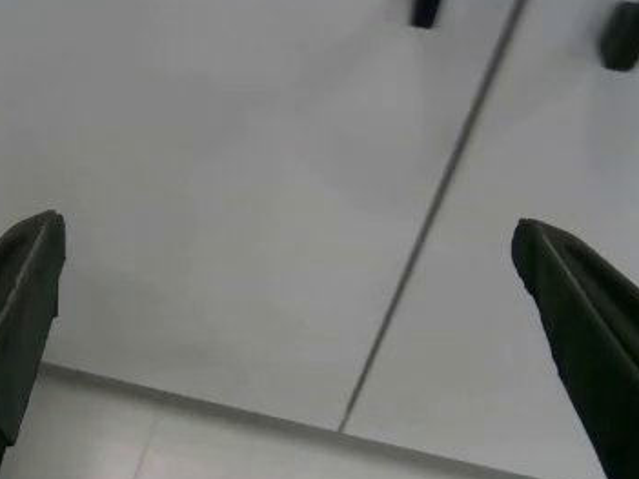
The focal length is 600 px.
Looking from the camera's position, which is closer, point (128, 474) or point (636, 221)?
point (636, 221)

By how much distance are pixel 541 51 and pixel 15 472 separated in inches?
27.22

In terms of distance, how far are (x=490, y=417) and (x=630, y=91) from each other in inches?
13.48

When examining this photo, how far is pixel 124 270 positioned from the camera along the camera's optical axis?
48.4 cm

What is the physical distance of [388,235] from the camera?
1.308 ft

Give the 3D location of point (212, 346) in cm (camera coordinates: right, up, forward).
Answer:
(-10.3, -10.1, 55.0)

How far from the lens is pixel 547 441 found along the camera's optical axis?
0.56 m

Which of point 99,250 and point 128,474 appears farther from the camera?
point 128,474

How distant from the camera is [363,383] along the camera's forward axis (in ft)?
1.80

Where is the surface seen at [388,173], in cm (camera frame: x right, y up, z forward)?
(3.9, 3.9, 35.9)

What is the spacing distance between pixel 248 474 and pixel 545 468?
317mm

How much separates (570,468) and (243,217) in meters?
0.42

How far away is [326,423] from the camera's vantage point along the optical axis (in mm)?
625

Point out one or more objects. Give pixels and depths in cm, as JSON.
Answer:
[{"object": "white cabinet door", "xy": [213, 159], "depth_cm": 37.4}]

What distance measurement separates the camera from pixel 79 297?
1.746 feet

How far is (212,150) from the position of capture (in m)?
0.37

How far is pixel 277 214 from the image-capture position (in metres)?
0.40

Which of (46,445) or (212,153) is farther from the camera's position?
(46,445)
